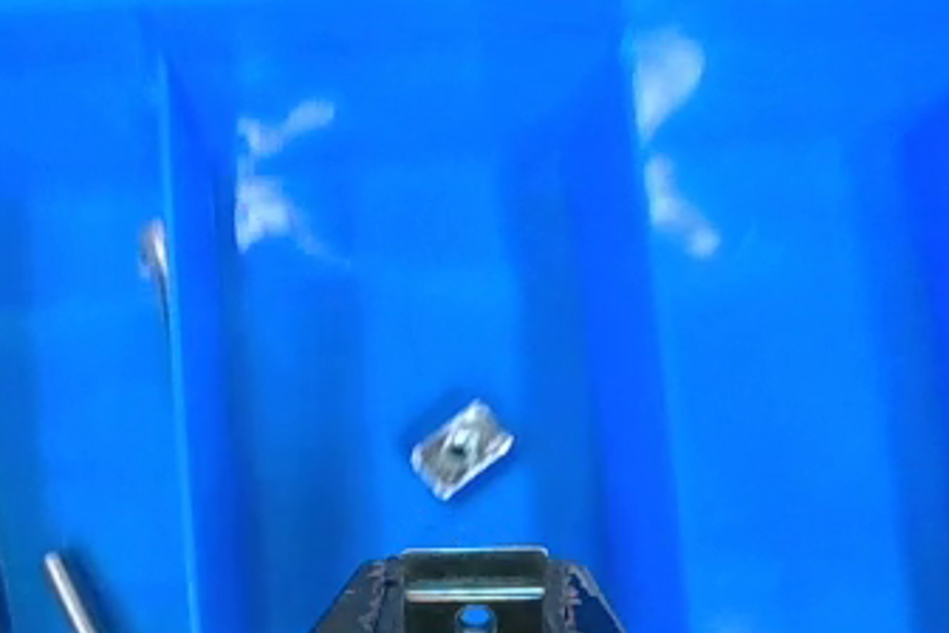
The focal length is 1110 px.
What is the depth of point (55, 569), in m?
0.229
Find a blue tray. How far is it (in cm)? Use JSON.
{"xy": [882, 261], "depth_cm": 25.4}
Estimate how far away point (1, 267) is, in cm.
24.0
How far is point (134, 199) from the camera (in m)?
0.243
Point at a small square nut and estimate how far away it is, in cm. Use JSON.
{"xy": [467, 445], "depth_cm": 24.0}
